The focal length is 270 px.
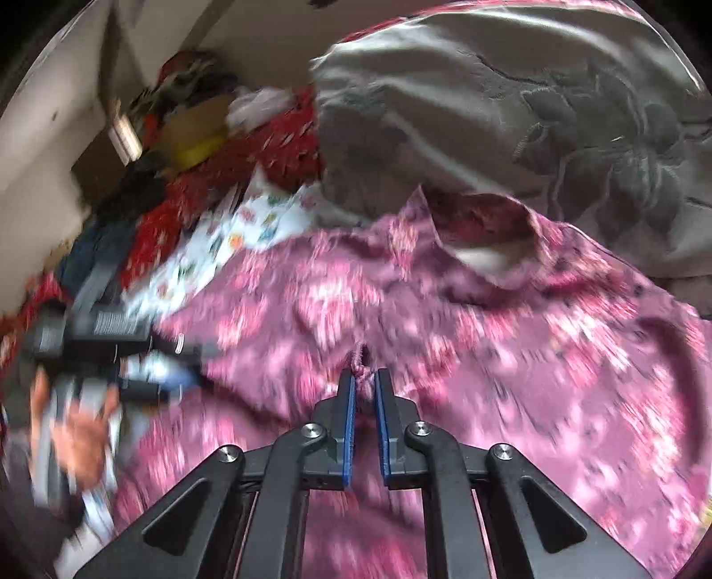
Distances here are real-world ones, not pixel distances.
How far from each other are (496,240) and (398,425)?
0.485ft

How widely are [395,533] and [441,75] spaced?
32.2 centimetres

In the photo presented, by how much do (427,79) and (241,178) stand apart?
602 mm

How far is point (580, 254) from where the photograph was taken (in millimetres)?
133

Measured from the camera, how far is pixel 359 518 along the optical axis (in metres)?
0.104

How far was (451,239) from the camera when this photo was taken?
7.68 inches

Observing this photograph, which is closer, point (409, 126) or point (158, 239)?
point (409, 126)

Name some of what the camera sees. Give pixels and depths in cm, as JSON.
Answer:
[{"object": "red patterned cloth", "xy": [276, 152], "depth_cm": 50.5}, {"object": "purple flower cloth", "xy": [445, 339], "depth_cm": 15.3}]

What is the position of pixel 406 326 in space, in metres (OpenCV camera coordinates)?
(0.029, 0.013, 0.168)

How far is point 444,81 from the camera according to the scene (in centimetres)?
16.9

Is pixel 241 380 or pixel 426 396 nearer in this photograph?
pixel 426 396

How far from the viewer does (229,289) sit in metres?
0.280

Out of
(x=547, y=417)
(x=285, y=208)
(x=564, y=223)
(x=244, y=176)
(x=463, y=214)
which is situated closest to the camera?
(x=547, y=417)

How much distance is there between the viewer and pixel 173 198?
0.712m

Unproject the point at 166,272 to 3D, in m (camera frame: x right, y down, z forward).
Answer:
(-0.422, -0.071, 0.487)

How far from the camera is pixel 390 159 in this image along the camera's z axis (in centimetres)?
22.8

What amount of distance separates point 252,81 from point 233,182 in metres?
0.375

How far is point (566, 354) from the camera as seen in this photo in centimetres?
12.0
